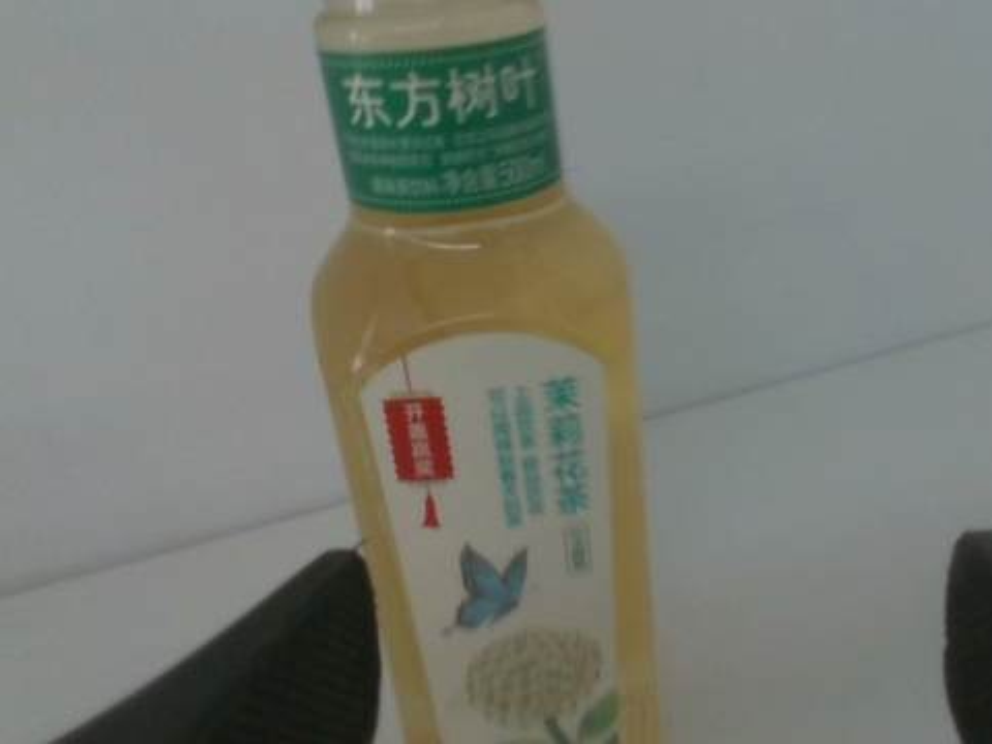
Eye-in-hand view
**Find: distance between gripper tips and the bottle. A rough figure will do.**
Something like 58 millimetres.

